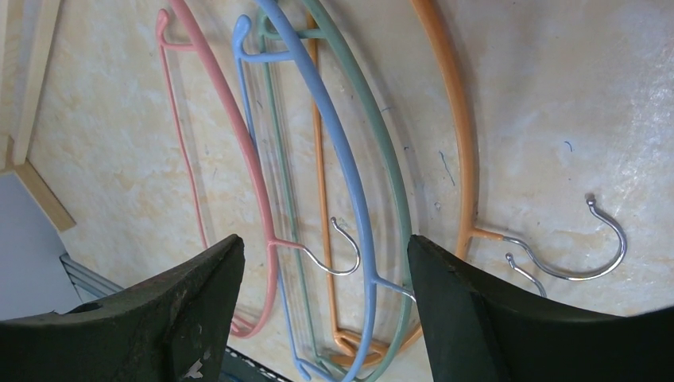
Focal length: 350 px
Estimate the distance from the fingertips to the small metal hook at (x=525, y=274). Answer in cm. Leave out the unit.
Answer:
12.6
